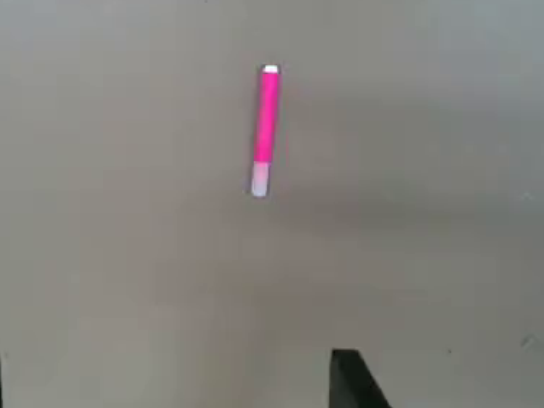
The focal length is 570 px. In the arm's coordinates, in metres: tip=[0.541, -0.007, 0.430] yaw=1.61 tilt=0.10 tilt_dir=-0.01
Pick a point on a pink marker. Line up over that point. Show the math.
Pink marker: pixel (272, 71)
Going straight down, the gripper lands at: (199, 130)
Offset right in the image ≈ 0.071 m
Offset up in the image ≈ 0.059 m
Image right, in the arm's axes = (cos(yaw), sin(yaw)) = (cos(1.61), sin(1.61)) = (-0.039, 0.999)
Image up, in the arm's axes = (-sin(yaw), cos(yaw)) = (-0.999, -0.039)
Move = offset right × image right + offset up × image up = 0.071 × (-0.039, 0.999) + 0.059 × (-0.999, -0.039) = (-0.062, 0.069) m
Goal = tip + move = (0.541, -0.007) + (-0.062, 0.069) = (0.479, 0.062) m
Length of the move = √((-0.062)² + 0.069²) = 0.093 m
Lined up already (within 0.02 m)? 0.093 ≥ 0.02, so no
